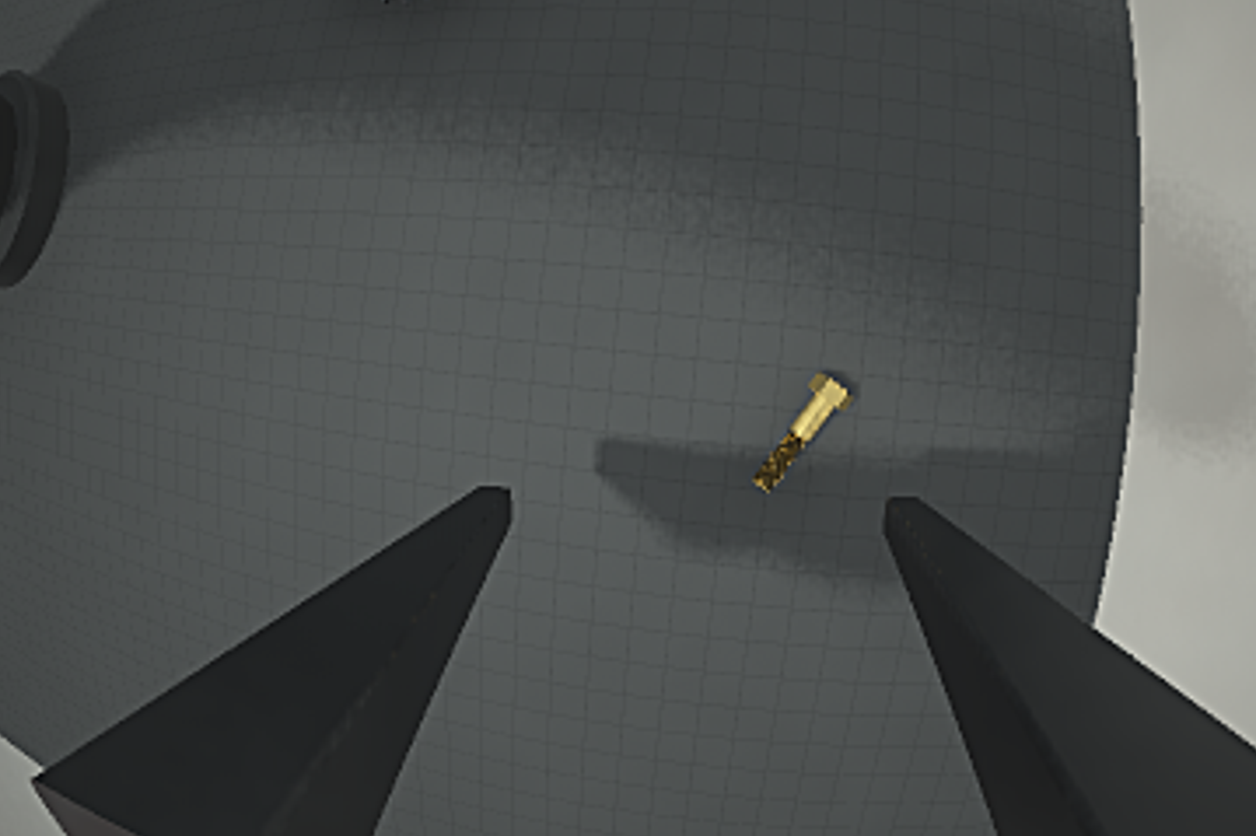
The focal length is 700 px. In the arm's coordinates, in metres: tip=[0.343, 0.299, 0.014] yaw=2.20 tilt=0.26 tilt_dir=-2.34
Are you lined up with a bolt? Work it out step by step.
Bolt: at (802, 428)
Going straight down, the gripper lands at: (705, 480)
Error right in the picture ~ 0.023 m
Error up in the picture ~ 0.014 m
Picture right, in the arm's axes = (cos(yaw), sin(yaw)) = (cos(2.20), sin(2.20)) = (-0.589, 0.808)
Picture up, in the arm's axes = (-sin(yaw), cos(yaw)) = (-0.808, -0.589)
Move = error right * picture right + error up * picture up = 0.023 * (-0.589, 0.808) + 0.014 * (-0.808, -0.589) = (-0.025, 0.010) m
Target = tip + move = (0.343, 0.299) + (-0.025, 0.010) = (0.318, 0.309) m
Distance to move = sqrt((-0.025)**2 + 0.010**2) = 0.027 m
Lined up (within 0.02 m)? 0.027 >= 0.02, so no
